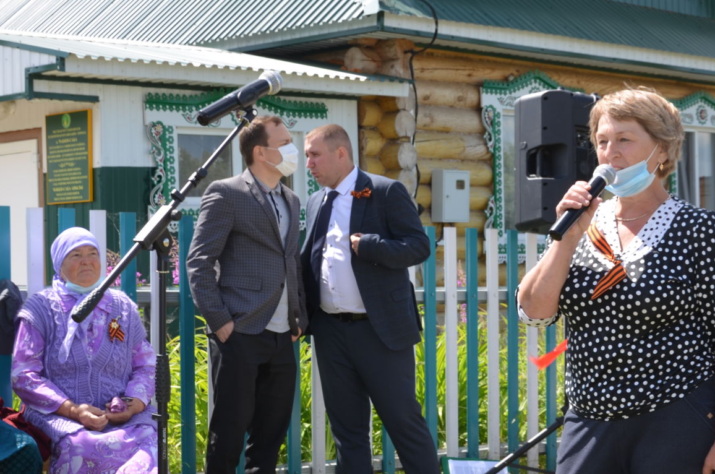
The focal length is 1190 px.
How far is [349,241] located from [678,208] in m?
2.74

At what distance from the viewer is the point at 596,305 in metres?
3.11

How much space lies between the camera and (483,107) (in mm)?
12410

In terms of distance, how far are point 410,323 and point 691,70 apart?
8942 mm

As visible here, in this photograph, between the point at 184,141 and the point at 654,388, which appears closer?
the point at 654,388

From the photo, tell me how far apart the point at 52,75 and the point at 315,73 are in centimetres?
233

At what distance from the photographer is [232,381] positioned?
5475mm

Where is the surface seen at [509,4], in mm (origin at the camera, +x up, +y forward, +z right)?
(2429, 12429, 1583)

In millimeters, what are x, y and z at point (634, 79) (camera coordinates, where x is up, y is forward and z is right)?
(1838, 13949, 3238)

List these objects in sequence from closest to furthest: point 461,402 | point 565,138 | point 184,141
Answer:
point 565,138 < point 461,402 < point 184,141

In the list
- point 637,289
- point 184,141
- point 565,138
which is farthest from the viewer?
point 184,141

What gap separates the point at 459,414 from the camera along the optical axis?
740 centimetres

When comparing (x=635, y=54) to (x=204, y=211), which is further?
(x=635, y=54)

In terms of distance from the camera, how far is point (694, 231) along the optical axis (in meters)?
3.06

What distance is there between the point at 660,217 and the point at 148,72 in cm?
748

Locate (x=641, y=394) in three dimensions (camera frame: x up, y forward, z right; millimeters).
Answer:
(-400, 3039, 721)

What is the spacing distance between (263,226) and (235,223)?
13 cm

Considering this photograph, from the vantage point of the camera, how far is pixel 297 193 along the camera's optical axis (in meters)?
11.7

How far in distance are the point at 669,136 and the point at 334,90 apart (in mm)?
7887

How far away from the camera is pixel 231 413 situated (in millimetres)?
5502

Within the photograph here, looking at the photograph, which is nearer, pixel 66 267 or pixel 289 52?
pixel 66 267

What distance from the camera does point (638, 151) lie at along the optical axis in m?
3.08

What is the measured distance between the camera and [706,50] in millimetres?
13855
